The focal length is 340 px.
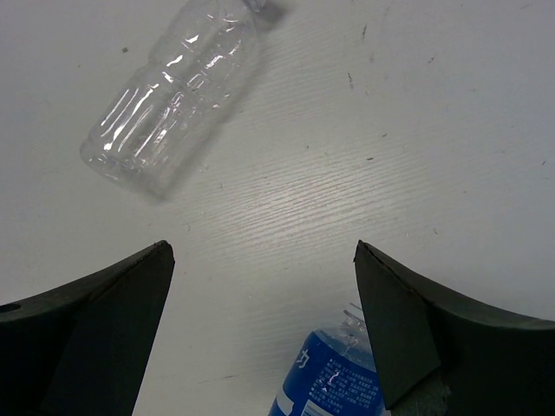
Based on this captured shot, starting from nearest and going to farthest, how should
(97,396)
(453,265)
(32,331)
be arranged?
(32,331)
(97,396)
(453,265)

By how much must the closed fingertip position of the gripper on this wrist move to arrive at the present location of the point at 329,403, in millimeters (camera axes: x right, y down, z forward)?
(37, 94, 47)

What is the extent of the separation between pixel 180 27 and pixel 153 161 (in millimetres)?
118

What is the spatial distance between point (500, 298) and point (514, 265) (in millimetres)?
25

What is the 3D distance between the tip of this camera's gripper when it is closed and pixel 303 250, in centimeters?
12.7

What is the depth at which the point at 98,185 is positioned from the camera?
32.8cm

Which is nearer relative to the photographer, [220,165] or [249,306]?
[249,306]

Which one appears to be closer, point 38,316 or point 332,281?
point 38,316

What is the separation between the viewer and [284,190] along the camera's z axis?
0.28m

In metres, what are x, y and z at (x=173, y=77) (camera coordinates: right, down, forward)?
(-0.083, -0.109, 0.270)

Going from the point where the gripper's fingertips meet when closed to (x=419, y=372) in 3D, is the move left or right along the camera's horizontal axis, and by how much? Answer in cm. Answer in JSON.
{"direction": "right", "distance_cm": 4.1}

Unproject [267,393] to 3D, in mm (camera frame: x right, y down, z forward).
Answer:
(-8, 142, 267)

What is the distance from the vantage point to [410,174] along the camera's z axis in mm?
260

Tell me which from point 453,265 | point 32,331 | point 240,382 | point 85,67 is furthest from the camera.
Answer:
point 85,67

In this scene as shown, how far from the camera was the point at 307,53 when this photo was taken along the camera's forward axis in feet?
0.96

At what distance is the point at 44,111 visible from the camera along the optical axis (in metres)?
0.35

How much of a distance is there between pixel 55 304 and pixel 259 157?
0.23 metres

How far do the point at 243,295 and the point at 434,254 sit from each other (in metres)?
0.15

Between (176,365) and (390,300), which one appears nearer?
(390,300)

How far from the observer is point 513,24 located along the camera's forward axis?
255 millimetres

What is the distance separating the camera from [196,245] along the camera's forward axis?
0.30 m

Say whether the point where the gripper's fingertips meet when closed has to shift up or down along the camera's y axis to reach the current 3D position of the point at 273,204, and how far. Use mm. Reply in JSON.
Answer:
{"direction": "up", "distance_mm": 23}

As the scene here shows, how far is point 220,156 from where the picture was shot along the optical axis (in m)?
0.30

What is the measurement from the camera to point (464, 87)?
0.846 feet

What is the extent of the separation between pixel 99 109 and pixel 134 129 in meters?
0.10

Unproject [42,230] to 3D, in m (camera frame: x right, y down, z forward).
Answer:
(-0.236, 0.017, 0.338)
